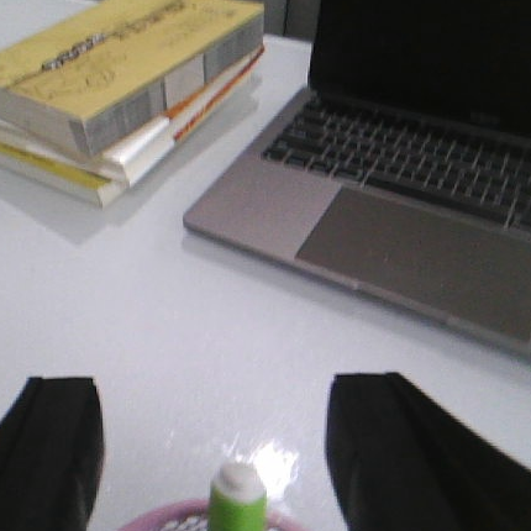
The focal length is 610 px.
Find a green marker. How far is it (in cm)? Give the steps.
Position in the image: (237, 495)
Edges: (209, 513), (265, 517)
Size in pixels = sqrt((265 - 209)**2 + (517 - 513)**2) = 56 px
True size ~ 1.2 cm
Distance from the camera = focal length * true size / size in pixels = 610 * 1.2 / 56 = 13.1 cm
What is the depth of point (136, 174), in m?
0.43
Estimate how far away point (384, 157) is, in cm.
45.4
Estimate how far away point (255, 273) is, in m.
0.39
